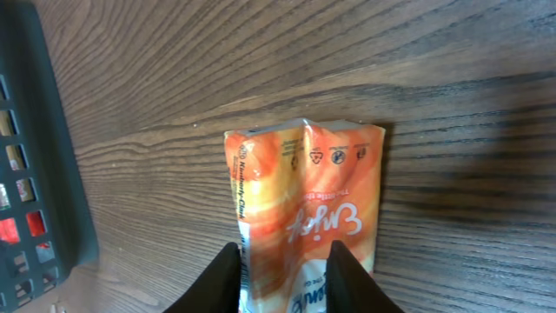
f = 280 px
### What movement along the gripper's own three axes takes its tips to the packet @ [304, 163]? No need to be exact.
Right 1 centimetre, up 3 centimetres, forward 1 centimetre

